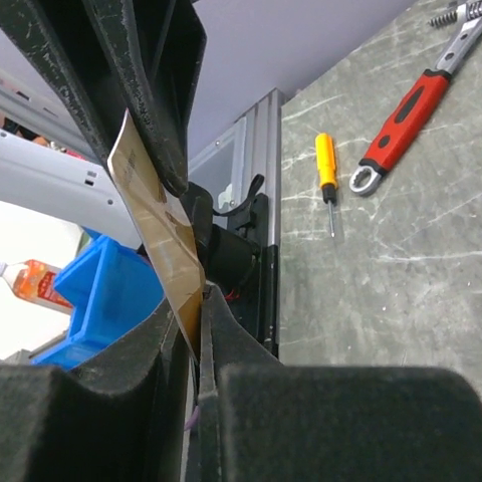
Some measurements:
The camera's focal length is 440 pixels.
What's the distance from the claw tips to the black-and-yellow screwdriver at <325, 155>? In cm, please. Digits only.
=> 37.4
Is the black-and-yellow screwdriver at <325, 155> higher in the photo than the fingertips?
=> yes
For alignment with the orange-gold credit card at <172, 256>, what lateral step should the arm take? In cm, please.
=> 0.5 left
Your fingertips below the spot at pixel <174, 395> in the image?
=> no
